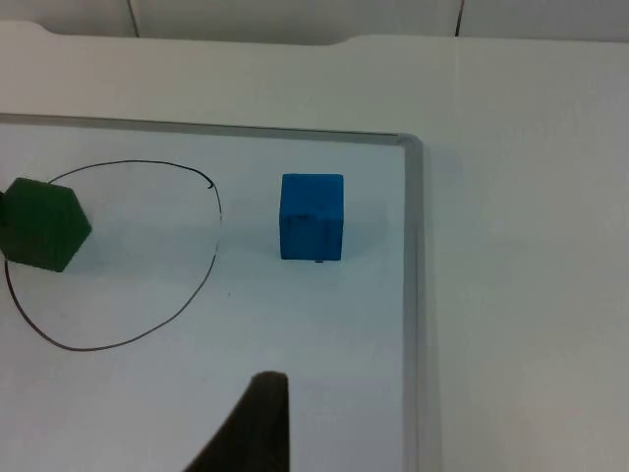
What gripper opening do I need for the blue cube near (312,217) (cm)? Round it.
Maybe 5 cm.
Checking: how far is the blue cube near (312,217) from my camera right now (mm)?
About 453 mm from the camera.
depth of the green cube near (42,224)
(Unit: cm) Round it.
Estimated at 45 cm.
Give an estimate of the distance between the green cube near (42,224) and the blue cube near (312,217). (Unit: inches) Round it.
I'd say 8 in.
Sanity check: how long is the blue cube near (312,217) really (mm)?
Somewhere around 69 mm.
